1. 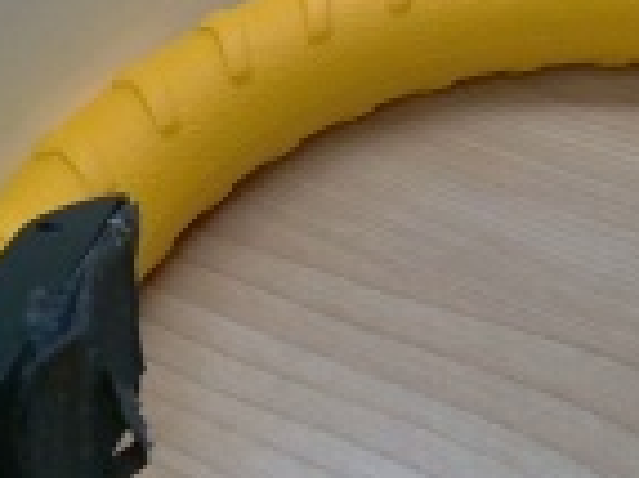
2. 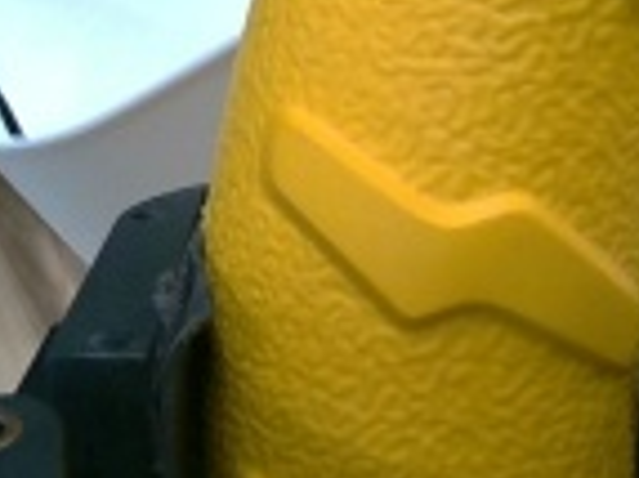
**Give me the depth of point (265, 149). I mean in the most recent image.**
approx. 73 millimetres

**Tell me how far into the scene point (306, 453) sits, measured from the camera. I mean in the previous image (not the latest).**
approx. 206 millimetres

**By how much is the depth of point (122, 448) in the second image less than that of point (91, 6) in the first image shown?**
170 millimetres

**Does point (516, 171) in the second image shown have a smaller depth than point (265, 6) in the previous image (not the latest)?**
yes

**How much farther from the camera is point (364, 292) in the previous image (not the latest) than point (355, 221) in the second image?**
162 millimetres

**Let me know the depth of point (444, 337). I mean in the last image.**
approx. 69 millimetres

